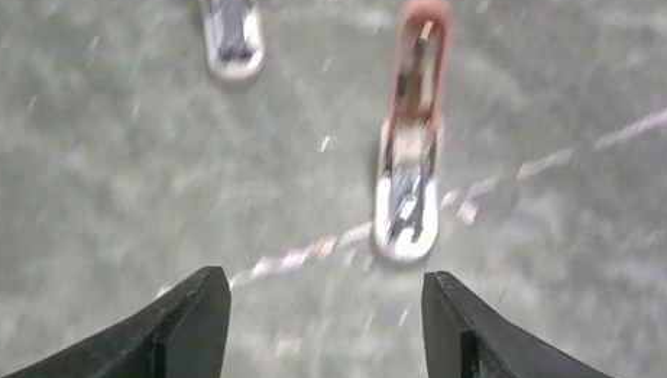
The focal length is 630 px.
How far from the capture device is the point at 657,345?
26.6 cm

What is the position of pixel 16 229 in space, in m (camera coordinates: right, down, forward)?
(-0.141, 0.018, 0.281)

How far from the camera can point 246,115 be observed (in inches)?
12.28

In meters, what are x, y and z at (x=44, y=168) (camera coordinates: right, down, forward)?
(-0.135, -0.009, 0.296)

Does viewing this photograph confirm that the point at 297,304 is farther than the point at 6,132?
No

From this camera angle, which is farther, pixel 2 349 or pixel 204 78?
pixel 204 78

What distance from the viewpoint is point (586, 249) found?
0.934 feet

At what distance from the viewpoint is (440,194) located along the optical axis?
29.6cm

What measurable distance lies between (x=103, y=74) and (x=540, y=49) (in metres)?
0.228

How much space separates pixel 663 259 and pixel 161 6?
11.15 inches

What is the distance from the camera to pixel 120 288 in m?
0.270

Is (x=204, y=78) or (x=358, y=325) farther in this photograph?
(x=204, y=78)

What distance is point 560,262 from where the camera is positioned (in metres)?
0.282

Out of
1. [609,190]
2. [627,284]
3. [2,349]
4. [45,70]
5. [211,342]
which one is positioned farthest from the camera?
[45,70]

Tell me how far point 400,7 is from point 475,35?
4.4 cm

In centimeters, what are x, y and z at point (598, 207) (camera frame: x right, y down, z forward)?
(12.6, 0.9, 29.5)

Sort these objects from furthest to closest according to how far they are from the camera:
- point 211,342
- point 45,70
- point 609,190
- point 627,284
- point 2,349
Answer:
point 45,70 → point 609,190 → point 627,284 → point 2,349 → point 211,342

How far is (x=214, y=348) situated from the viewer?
0.433ft

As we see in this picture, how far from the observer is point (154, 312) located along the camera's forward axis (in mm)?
114

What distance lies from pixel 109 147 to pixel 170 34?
7.2 centimetres

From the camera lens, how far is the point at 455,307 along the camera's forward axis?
4.38 inches

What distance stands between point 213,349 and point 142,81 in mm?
220

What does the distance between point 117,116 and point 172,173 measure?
0.043 meters
